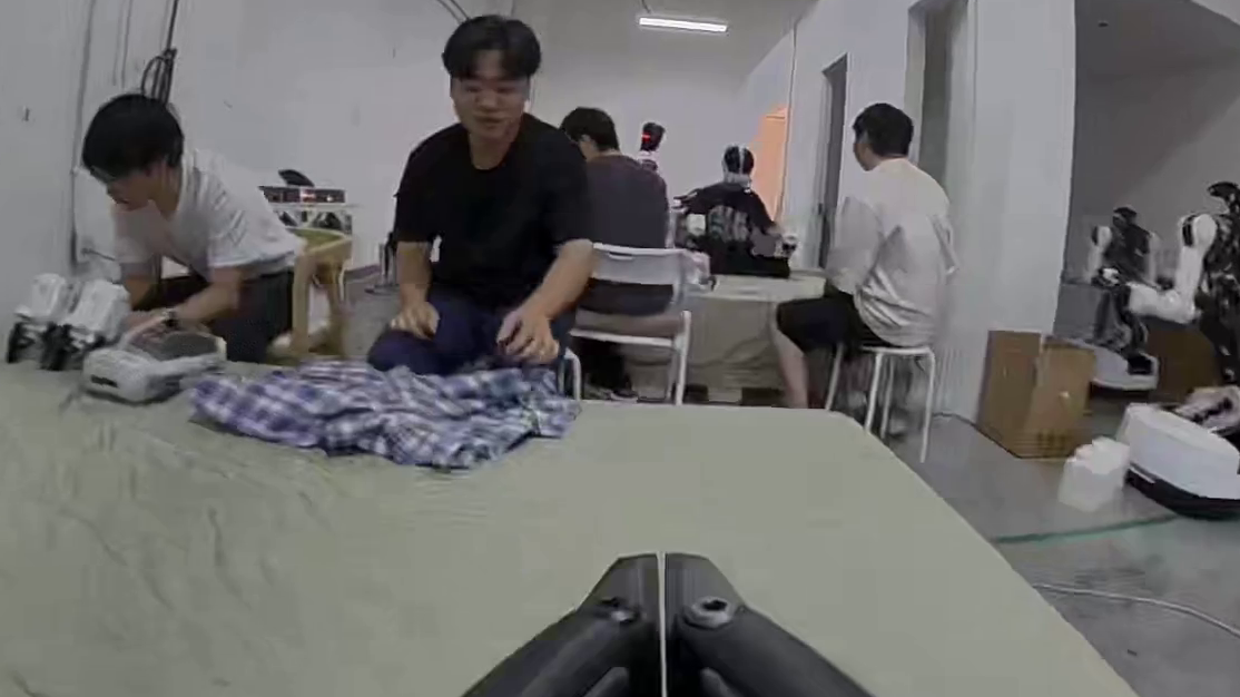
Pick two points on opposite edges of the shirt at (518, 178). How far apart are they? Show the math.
Physical size ≈ 41.3 cm
Edges: (437, 255), (564, 135)
Size in the image = √((564 − 437)² + (255 − 135)²) = 175 px
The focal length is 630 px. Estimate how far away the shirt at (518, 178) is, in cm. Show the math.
Distance from the camera = focal length × physical size ÷ size in the image = 630 × 41.3 ÷ 175 = 148.7 cm
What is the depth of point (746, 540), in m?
0.676
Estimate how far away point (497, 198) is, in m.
1.399
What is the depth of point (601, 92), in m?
8.689
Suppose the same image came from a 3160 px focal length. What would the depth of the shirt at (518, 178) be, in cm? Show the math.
Distance from the camera = focal length × physical size ÷ size in the image = 3160 × 41.3 ÷ 175 = 745.8 cm
